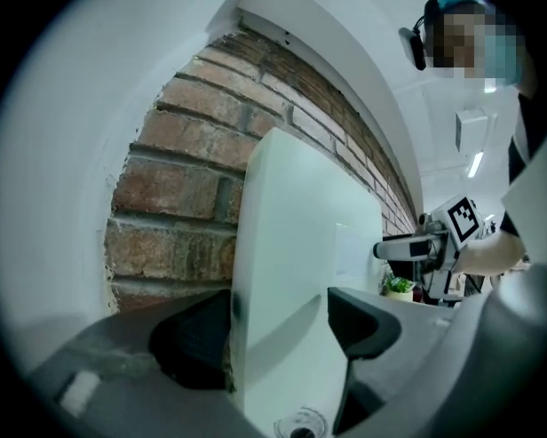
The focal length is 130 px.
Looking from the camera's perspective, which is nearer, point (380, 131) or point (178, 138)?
point (178, 138)

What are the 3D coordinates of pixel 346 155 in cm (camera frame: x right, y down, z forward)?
(17.3, -15.1, 27.6)

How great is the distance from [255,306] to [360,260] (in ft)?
0.367

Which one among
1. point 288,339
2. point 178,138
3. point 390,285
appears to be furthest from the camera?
point 390,285

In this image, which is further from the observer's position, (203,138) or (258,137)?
(258,137)

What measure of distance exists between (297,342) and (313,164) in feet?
0.463

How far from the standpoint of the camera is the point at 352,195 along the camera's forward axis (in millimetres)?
119

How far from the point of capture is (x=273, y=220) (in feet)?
0.265

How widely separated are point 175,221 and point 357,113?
2.015 feet

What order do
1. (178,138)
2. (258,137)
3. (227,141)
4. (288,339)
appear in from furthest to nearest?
(258,137) → (227,141) → (178,138) → (288,339)

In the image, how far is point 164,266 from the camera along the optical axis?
9.8cm

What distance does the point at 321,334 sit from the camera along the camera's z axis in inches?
3.49

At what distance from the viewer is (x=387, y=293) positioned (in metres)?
0.378

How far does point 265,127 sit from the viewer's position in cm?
16.3

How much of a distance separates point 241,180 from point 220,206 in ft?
0.122

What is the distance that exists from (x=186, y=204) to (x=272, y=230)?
9.0 centimetres

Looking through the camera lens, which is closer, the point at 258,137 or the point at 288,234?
the point at 288,234

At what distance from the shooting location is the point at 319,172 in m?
0.109

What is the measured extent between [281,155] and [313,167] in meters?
0.029

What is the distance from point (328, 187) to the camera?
0.105 m

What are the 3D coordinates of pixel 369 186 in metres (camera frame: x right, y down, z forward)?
(0.288, -0.100, 0.342)

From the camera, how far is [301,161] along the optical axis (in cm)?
10.6

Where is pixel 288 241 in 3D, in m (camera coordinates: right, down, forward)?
(0.009, 0.014, 0.084)
